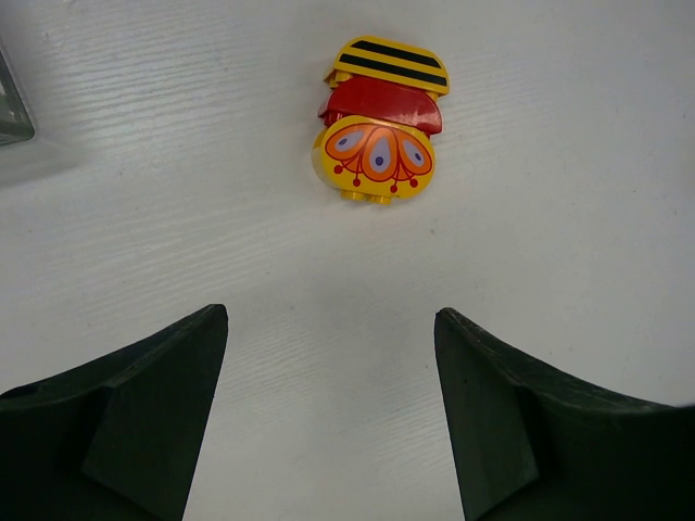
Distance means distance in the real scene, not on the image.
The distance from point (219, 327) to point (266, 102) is 0.14 meters.
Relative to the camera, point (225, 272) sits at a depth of 0.24 meters.
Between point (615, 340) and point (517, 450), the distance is 0.30 meters.
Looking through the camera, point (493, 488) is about 0.09 meters away.
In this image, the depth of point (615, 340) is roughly 0.32 meters.
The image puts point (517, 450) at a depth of 0.08 meters.
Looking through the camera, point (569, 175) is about 0.28 meters away.
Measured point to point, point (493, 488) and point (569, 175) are 0.25 meters apart.
